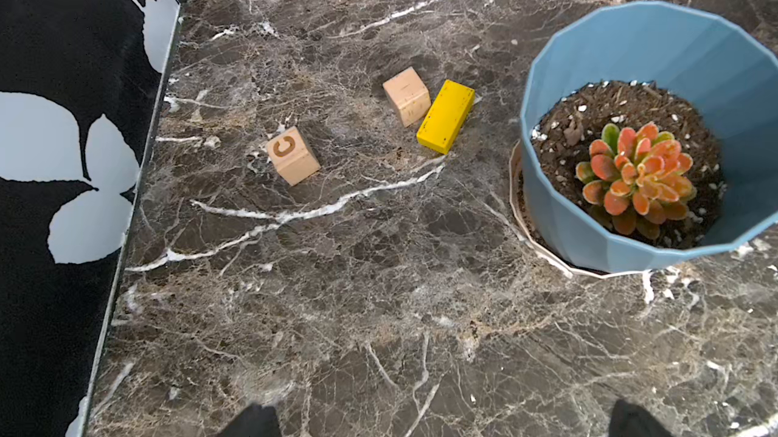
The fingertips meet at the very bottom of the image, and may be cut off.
**vertical gripper-frame offset to the blue pot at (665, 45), in cm? Answer in a sentence.**
The gripper's vertical error to the blue pot, expressed in its own frame, is 4.9 cm up.

**What is the projected distance from the fingertips to the blue pot along the approach direction, in cm? Answer in a sentence.**
Looking down the gripper's axis, the fingertips are behind the blue pot by 19.7 cm.

**how much do we shift the wrist sideways to center the fingers on the blue pot
In cm, please. Answer in a sentence.**
Centering the tool tip on the blue pot calls for a sideways translation of 13.5 cm right.

